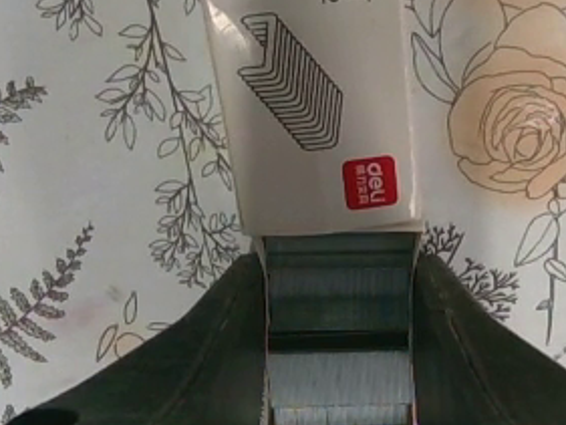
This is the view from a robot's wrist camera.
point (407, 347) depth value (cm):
14.2
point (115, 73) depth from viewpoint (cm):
14.3
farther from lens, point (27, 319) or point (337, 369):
point (27, 319)
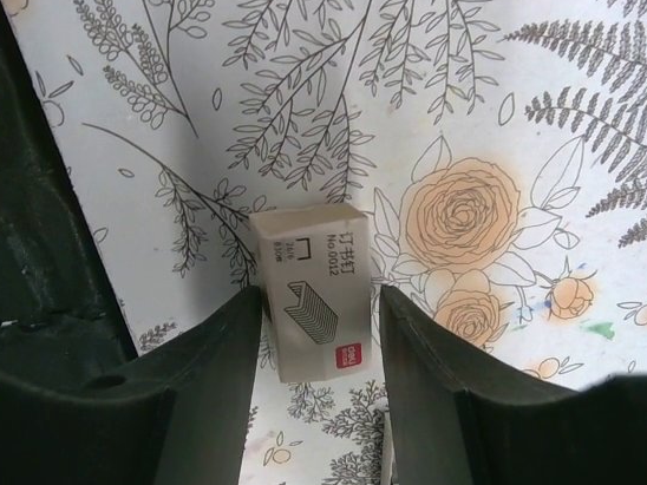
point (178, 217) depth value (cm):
13.9
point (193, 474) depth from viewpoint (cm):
7.2
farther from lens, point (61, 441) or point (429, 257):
point (429, 257)
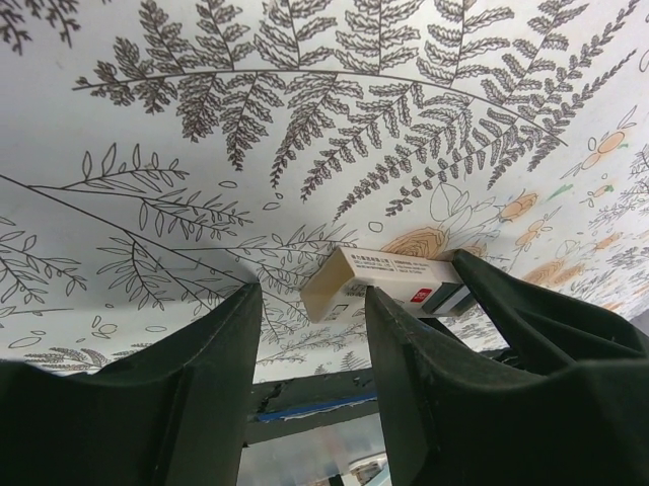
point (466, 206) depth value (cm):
16.2
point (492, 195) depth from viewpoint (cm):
16.3
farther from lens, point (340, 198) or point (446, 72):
point (340, 198)
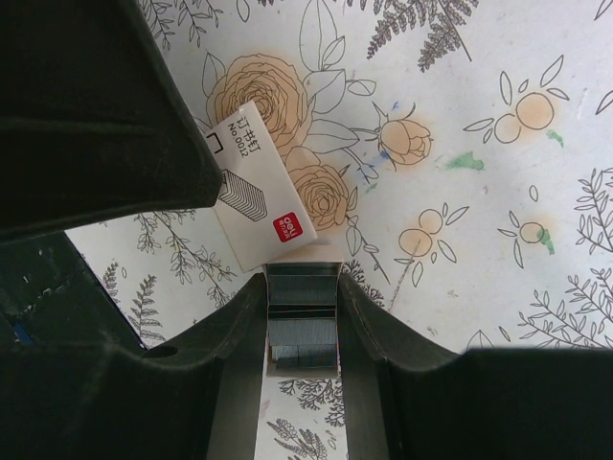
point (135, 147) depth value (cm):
9.5
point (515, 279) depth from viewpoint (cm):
14.4
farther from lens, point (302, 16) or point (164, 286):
point (164, 286)
